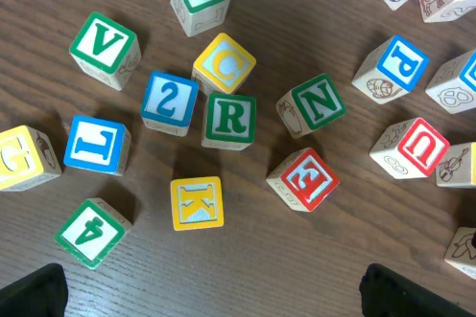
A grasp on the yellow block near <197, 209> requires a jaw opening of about 30 mm.
